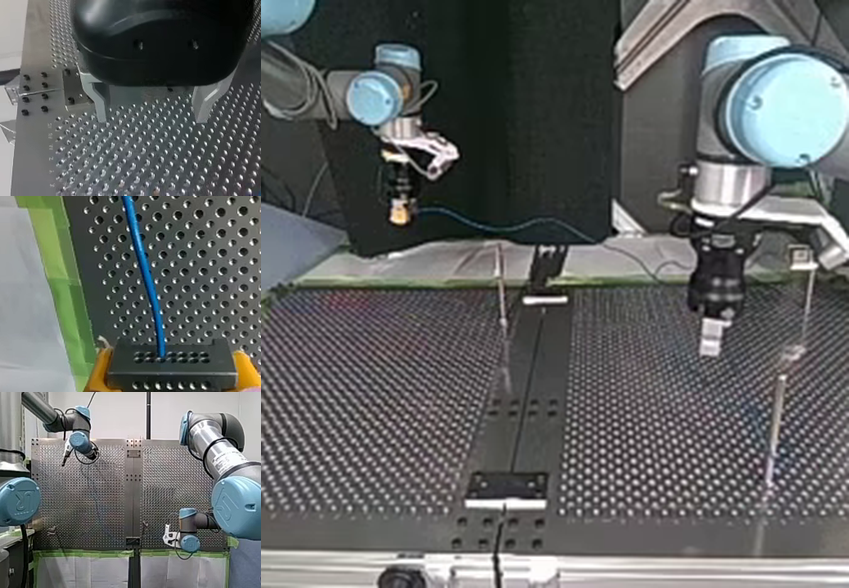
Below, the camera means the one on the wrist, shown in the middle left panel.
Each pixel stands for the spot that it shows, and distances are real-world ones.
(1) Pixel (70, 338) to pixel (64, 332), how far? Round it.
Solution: 1 cm
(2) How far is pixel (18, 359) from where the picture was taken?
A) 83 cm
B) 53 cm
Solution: B
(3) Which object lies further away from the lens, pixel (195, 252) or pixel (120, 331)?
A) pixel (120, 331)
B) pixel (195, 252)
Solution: A
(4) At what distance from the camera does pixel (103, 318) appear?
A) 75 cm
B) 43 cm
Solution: B
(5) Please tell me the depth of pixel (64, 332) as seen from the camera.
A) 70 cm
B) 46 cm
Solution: B
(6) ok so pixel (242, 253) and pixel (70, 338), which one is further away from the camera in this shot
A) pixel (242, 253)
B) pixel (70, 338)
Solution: B
